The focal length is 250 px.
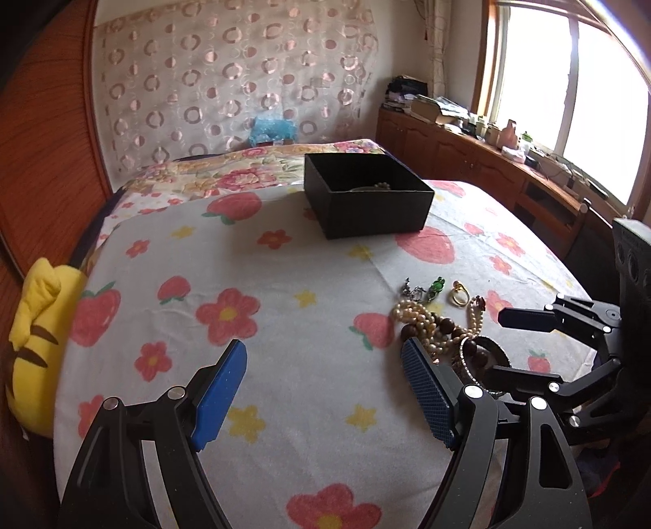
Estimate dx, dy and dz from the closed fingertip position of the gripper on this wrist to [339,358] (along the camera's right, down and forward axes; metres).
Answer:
(0.011, 0.024, 0.042)

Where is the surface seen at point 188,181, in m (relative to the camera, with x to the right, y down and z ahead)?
(-0.647, -0.451, 0.993)

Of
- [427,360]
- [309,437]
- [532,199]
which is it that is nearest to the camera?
[427,360]

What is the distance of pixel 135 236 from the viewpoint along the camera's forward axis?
260 millimetres

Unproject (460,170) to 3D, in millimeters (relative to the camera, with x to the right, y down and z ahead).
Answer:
(872, -686, 1343)

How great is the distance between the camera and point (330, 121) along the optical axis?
185.0cm

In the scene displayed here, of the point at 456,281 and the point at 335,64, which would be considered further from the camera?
the point at 335,64

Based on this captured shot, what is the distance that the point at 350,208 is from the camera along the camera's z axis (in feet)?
0.800

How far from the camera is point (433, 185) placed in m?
0.412

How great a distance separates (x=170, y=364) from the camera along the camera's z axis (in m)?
0.154

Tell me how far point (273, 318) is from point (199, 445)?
138mm

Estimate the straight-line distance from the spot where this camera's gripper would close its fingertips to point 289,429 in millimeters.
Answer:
64

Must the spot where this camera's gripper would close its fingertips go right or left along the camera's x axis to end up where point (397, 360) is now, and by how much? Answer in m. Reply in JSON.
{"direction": "right", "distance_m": 0.054}

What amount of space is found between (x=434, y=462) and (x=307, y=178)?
0.329 meters

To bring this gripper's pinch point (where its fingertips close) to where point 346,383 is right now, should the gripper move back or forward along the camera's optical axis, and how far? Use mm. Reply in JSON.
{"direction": "forward", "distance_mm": 29}

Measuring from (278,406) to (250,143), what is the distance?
6.799ft

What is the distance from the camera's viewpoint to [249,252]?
0.810ft

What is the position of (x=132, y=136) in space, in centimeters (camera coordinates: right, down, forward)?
(-153.2, -111.6, 130.3)

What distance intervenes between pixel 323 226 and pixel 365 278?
0.078m

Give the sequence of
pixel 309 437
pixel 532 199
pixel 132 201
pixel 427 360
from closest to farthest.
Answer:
1. pixel 427 360
2. pixel 309 437
3. pixel 132 201
4. pixel 532 199

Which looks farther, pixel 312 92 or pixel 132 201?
pixel 312 92

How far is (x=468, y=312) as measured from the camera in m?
0.208

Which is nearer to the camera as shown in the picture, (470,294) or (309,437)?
(309,437)

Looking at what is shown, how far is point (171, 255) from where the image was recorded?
238 mm

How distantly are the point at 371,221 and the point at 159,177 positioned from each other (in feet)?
3.932

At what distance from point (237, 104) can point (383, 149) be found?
3.966 ft

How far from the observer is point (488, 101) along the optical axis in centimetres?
130.4
